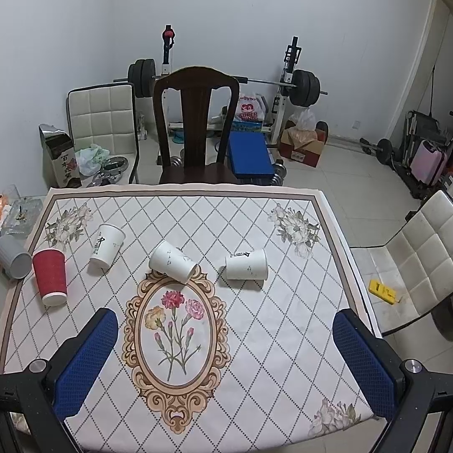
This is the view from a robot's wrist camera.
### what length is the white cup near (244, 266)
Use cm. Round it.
9 cm

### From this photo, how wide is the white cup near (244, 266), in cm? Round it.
6 cm

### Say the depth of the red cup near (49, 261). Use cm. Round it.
47 cm

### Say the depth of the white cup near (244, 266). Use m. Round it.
0.54 m

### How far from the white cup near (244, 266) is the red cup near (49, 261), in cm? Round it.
44 cm

